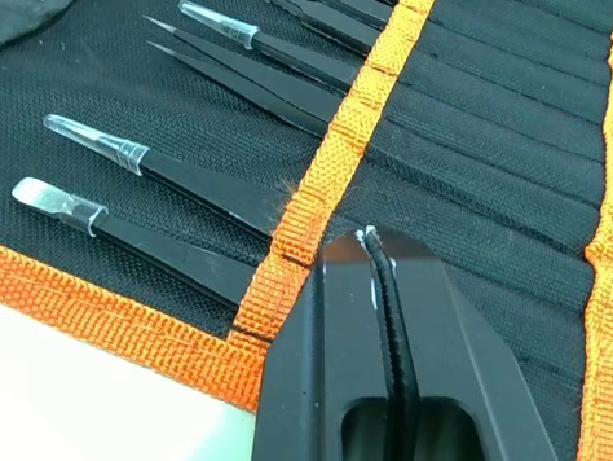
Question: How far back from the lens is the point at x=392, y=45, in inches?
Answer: Somewhere near 5.5 in.

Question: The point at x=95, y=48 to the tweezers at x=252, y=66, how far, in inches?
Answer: About 1.6 in, straight-line.

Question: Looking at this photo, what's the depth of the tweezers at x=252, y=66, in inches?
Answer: Somewhere near 5.1 in.

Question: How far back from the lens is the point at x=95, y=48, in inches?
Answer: The camera is 5.2 in from the point at x=95, y=48.

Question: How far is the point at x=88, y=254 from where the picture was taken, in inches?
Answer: The depth is 4.0 in.

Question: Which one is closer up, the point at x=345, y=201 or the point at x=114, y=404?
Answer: The point at x=114, y=404 is in front.

